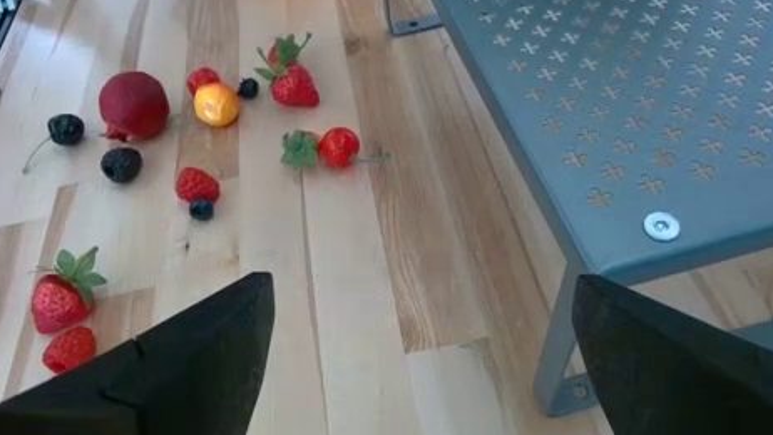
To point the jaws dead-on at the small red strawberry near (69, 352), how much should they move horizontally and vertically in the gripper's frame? 0.17 metres to the left / 0.12 metres down.
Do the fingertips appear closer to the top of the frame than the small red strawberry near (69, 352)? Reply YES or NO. YES.
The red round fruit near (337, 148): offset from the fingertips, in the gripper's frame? 0.04 metres to the left / 0.03 metres down / 0.24 metres forward.
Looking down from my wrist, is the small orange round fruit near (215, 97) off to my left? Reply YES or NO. YES.
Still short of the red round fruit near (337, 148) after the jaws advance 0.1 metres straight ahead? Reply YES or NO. YES.
